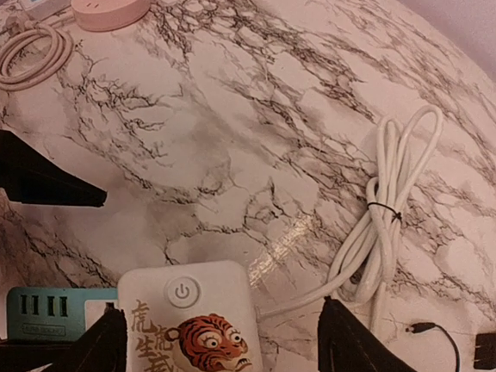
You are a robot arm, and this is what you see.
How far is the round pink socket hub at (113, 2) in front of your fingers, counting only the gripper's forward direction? Around 29.5 centimetres forward.
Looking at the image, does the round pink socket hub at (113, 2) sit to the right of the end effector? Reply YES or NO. NO
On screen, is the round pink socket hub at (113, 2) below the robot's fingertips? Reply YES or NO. NO.
